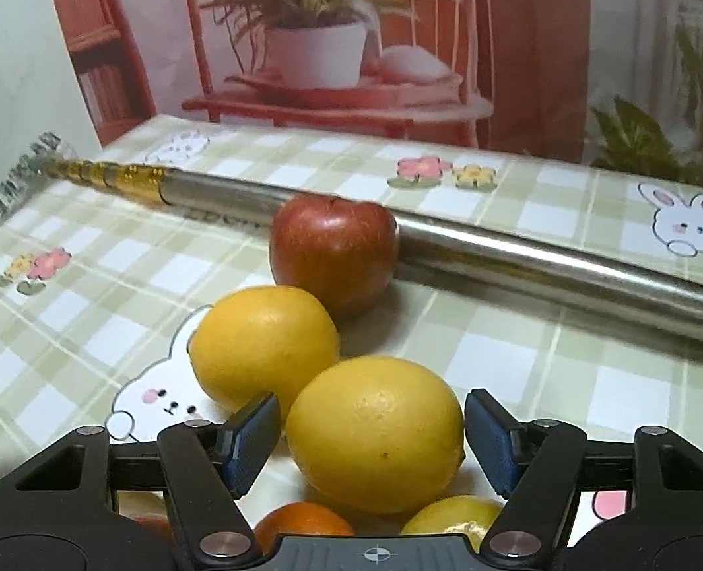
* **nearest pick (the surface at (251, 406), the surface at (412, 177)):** The surface at (251, 406).
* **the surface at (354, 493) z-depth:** 146 mm.
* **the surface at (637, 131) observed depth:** 467 mm.
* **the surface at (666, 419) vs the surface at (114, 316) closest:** The surface at (666, 419).
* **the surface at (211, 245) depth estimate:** 321 mm.
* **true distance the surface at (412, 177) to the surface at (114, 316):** 225 mm.
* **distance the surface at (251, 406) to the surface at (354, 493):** 46 mm.
